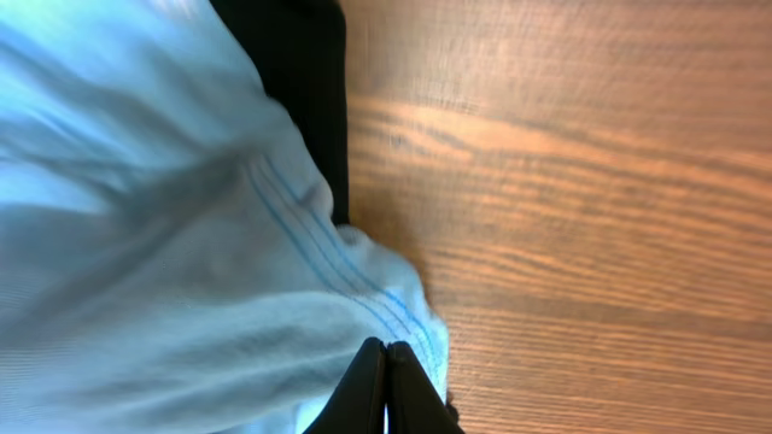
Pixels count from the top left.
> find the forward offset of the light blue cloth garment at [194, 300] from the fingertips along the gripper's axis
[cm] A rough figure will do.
Roughly 3 centimeters.
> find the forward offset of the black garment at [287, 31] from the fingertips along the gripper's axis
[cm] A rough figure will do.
Roughly 7 centimeters.
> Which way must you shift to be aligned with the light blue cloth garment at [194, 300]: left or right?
Left.
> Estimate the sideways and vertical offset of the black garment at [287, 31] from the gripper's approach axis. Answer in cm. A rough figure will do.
Left by 3 centimeters / up by 7 centimeters.
